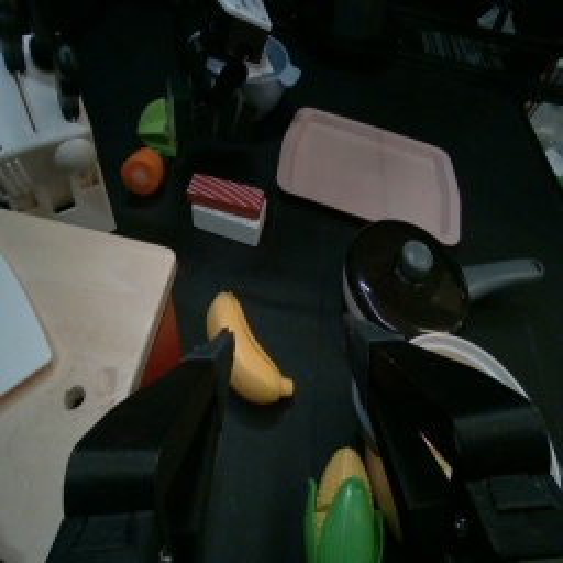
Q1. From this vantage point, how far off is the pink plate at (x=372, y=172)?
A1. About 47.6 centimeters.

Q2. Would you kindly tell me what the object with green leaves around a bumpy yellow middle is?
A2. It is a toy ear of corn.

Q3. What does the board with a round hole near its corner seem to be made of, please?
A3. Wood

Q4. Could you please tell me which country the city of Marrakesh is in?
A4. Morocco

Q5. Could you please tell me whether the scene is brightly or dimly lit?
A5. Dimly lit

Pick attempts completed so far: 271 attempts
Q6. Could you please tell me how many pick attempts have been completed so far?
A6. 271 attempts

